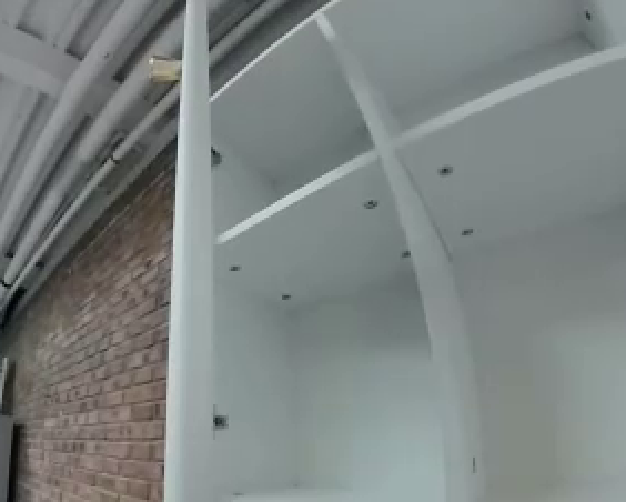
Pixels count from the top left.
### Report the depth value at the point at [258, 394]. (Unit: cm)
Approx. 46cm

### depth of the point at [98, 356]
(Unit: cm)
Approx. 110cm

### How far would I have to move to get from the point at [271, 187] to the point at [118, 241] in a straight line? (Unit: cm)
Approx. 95cm

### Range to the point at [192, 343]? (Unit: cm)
Approx. 11cm

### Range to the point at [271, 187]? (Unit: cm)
Approx. 77cm

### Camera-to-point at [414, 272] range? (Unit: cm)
Approx. 53cm

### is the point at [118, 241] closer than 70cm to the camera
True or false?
False

